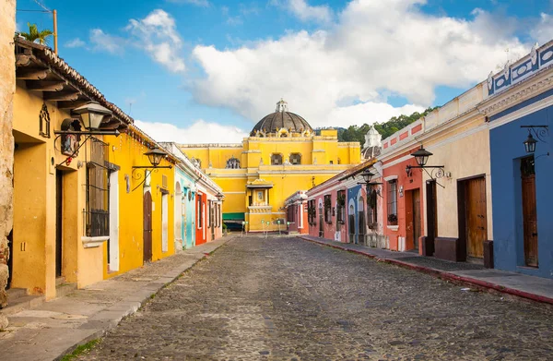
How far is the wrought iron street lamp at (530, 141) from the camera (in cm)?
1011.7
